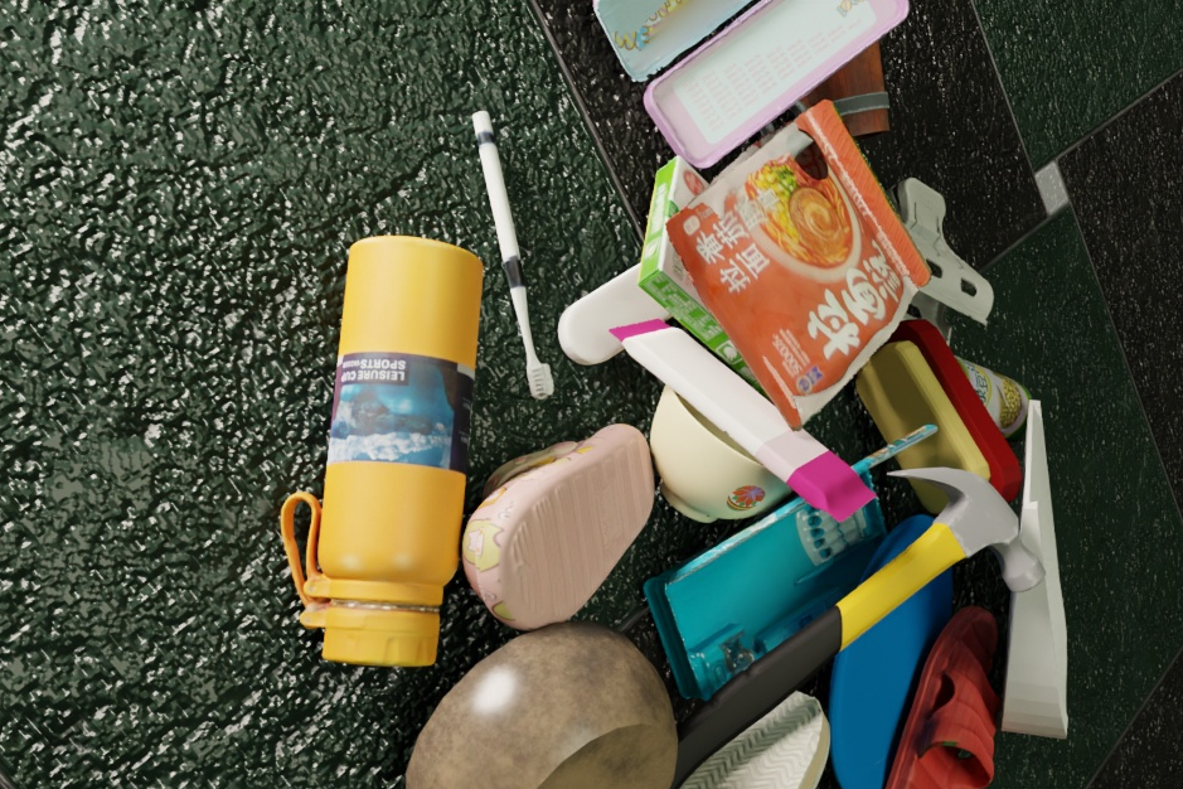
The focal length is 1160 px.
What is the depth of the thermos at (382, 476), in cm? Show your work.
Edges: (399, 235), (358, 666)
Actual size across the view ≈ 24.5 cm
Size in the image = √((399 − 358)² + (666 − 235)²) = 433 px
Distance from the camera = focal length × actual size / size in the image = 1160 × 24.5 / 433 = 65.6 cm
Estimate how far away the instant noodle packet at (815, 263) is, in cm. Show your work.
Edges: (732, 163), (868, 359)
Actual size across the view ≈ 16.8 cm
Size in the image = √((868 − 732)² + (359 − 163)²) = 239 px
Distance from the camera = focal length × actual size / size in the image = 1160 × 16.8 / 239 = 81.5 cm
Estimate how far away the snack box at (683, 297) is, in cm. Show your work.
Edges: (681, 159), (738, 374)
Actual size across the view ≈ 16.0 cm
Size in the image = √((738 − 681)² + (374 − 159)²) = 222 px
Distance from the camera = focal length × actual size / size in the image = 1160 × 16.0 / 222 = 83.6 cm
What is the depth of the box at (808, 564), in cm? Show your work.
Edges: (645, 595), (938, 429)
Actual size across the view ≈ 24.5 cm
Size in the image = √((938 − 645)² + (595 − 429)²) = 337 px
Distance from the camera = focal length × actual size / size in the image = 1160 × 24.5 / 337 = 84.3 cm
